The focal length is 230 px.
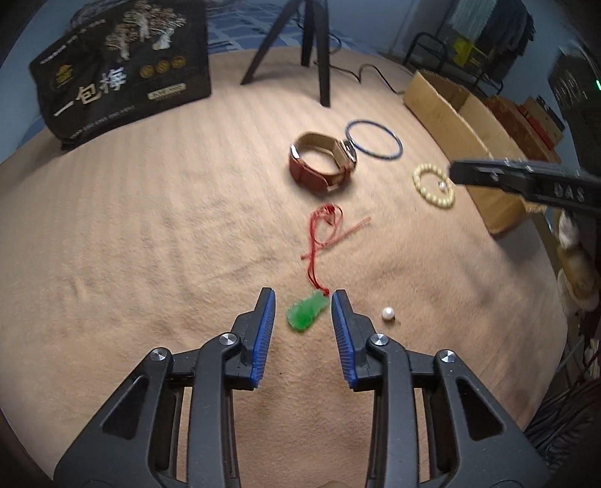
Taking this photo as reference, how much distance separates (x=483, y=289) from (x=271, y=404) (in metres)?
0.22

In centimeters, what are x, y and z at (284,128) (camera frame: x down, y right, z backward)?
(-11.4, -1.7, -22.6)

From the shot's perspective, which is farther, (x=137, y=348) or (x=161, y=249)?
(x=161, y=249)

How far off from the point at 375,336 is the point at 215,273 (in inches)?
4.47

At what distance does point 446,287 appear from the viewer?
0.17m

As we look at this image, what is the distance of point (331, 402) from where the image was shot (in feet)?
0.40

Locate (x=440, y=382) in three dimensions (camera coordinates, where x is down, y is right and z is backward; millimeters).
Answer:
(47, 45, -54)

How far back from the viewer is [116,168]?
17.2 cm

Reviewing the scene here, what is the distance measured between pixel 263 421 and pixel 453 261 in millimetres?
209

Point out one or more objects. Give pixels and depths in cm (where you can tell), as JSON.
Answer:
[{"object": "pearl earring", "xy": [388, 314], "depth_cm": 15.1}, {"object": "pale bead bracelet", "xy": [432, 186]}, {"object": "red cord", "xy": [322, 233]}, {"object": "blue bangle", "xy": [374, 140]}, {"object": "brown-strap watch", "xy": [322, 161], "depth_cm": 21.1}, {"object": "green jade pendant", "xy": [305, 311], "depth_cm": 14.8}]

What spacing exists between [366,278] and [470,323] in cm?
12.0

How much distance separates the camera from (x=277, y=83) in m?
0.27

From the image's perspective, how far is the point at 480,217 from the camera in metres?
0.22

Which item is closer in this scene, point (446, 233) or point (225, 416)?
point (225, 416)

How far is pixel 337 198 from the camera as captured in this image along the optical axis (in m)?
0.19

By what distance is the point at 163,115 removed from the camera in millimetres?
214

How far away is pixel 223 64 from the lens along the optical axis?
285mm

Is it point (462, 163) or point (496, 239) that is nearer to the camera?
point (462, 163)
